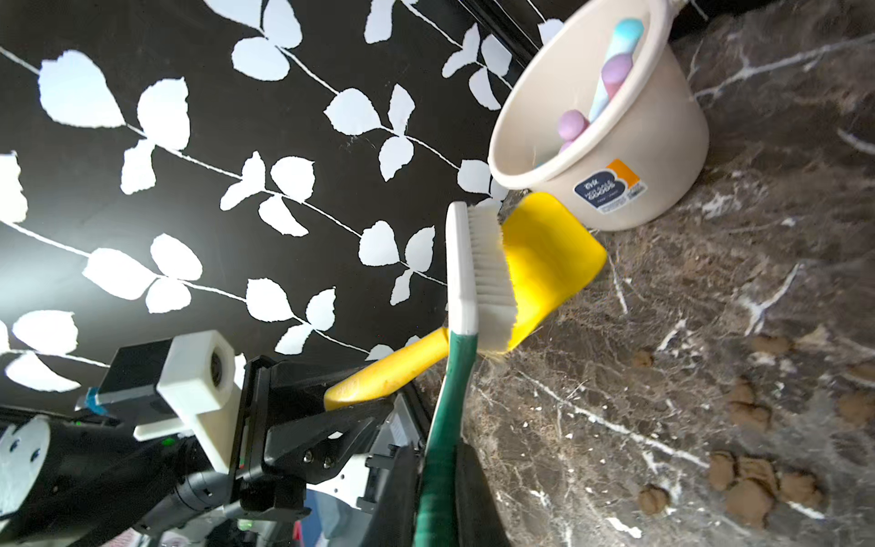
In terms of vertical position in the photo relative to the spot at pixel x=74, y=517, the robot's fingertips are further up.
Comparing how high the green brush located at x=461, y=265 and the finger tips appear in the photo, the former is higher.
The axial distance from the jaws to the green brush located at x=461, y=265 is 6.6 centimeters.
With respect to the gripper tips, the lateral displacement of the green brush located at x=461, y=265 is 1.2 centimeters right.
